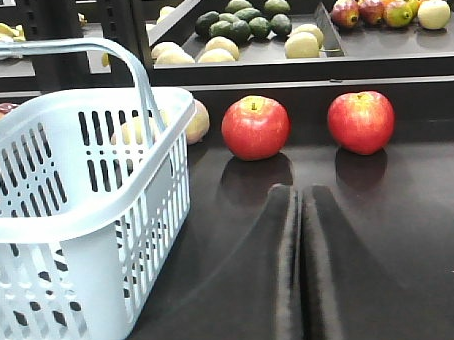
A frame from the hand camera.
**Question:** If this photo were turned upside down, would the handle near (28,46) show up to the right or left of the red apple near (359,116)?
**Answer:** right

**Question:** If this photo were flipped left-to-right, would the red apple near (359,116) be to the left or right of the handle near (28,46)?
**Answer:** left

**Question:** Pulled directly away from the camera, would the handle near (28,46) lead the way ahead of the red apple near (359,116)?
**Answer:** no

